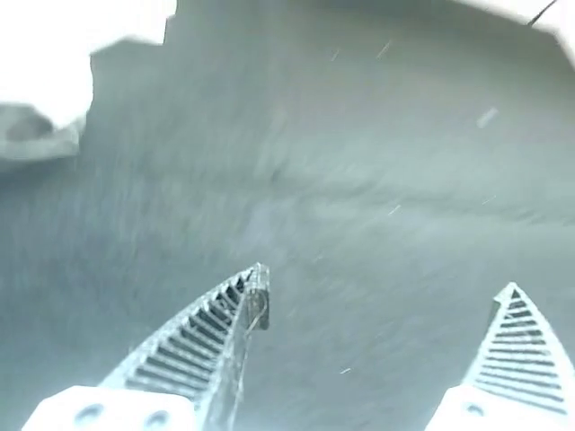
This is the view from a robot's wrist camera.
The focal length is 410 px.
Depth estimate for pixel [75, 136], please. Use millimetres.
approximately 226mm
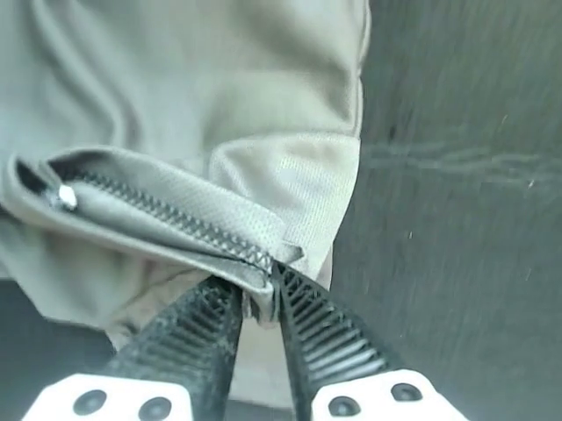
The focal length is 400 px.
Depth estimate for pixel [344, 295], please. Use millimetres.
approximately 232mm
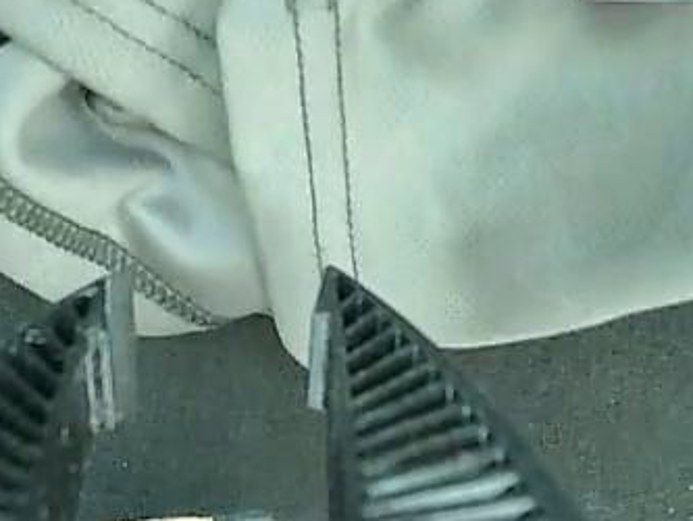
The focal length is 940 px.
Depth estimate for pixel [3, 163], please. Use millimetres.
approximately 160mm
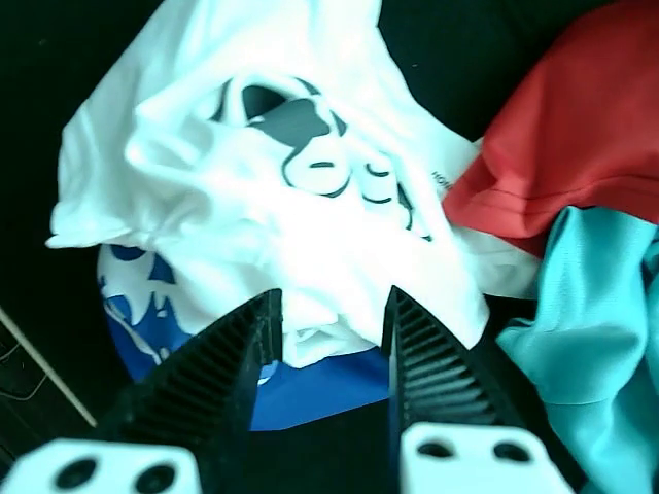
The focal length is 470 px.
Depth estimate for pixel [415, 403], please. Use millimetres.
approximately 89mm
